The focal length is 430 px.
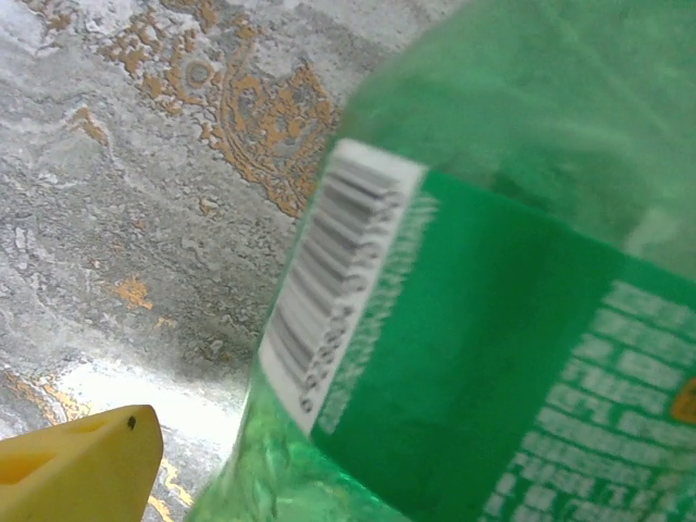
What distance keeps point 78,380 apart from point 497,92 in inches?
4.82

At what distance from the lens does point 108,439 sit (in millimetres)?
76

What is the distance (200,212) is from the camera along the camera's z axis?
0.097m

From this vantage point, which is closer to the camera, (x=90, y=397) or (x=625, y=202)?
(x=625, y=202)

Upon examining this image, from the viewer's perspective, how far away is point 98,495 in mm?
73

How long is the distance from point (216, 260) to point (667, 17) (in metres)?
0.106

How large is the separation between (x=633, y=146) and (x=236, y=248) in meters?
0.088

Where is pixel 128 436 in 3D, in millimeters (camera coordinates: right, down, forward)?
(-43, 34, 82)

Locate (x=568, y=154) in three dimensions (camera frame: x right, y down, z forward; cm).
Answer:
(4.6, -2.2, 8.8)

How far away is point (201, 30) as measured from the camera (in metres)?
0.089

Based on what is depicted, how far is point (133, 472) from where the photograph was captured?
83 millimetres

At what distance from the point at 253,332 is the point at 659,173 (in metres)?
0.096

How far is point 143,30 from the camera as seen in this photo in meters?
0.089

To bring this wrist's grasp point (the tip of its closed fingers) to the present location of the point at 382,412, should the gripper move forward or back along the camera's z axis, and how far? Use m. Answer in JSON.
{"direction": "back", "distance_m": 0.039}

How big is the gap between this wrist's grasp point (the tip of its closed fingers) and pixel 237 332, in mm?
35

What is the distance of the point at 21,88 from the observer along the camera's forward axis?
94 mm

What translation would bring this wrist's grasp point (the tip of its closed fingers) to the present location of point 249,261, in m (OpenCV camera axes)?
(-0.024, -0.035, 0.006)

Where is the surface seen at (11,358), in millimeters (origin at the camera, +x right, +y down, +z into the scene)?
(-88, 25, 109)

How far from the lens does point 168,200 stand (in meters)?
0.097

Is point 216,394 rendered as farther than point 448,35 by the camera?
Yes

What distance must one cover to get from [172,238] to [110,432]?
0.140ft

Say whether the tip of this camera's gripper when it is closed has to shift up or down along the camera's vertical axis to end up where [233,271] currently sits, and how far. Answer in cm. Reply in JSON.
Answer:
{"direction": "up", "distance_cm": 3.3}

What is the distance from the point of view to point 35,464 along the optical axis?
0.070 m

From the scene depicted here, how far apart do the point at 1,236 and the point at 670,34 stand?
0.505 feet
